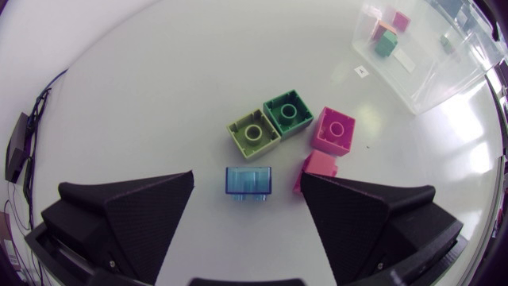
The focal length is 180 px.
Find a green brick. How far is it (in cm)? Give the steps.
Location: (255, 145)
Edges: (236, 145), (272, 124)
Apparent span = sqrt((272 - 236)^2 + (145 - 124)^2) = 42 px
True span ≈ 3.4 cm
Distance from the camera = focal length * true span / apparent span = 180 * 3.4 / 42 = 14.6 cm
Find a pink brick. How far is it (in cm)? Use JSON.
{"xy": [320, 162], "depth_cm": 11.9}
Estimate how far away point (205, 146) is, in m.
0.162
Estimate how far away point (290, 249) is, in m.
0.123
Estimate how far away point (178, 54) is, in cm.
21.1
